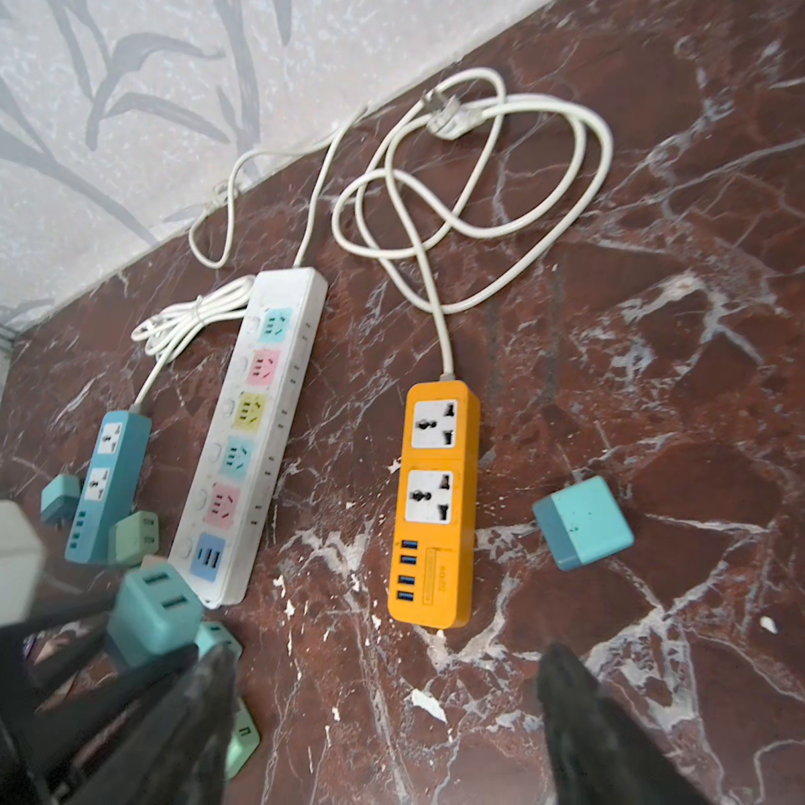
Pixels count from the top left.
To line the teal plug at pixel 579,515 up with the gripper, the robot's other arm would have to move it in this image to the left.
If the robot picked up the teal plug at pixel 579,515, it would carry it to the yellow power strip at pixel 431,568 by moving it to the left in the frame.
